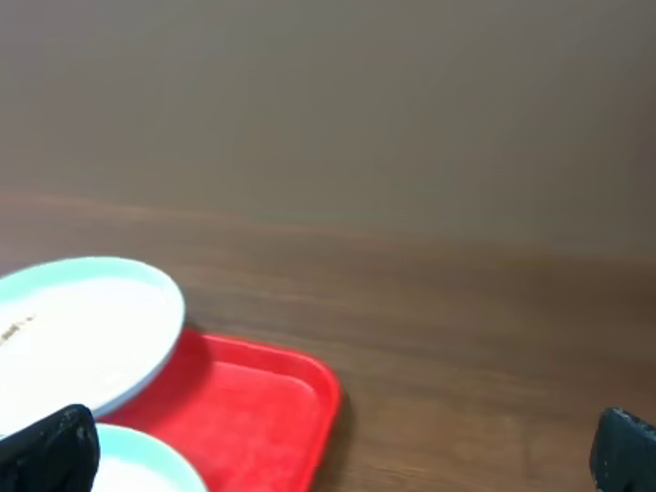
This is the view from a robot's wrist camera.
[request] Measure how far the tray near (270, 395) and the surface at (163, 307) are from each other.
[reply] 11.1 centimeters
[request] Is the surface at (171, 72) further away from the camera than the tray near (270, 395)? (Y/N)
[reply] Y
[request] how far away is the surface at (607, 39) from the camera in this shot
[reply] 48.7 centimeters
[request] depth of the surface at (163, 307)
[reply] 40.5 centimeters
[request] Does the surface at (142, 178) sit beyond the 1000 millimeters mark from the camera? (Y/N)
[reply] N
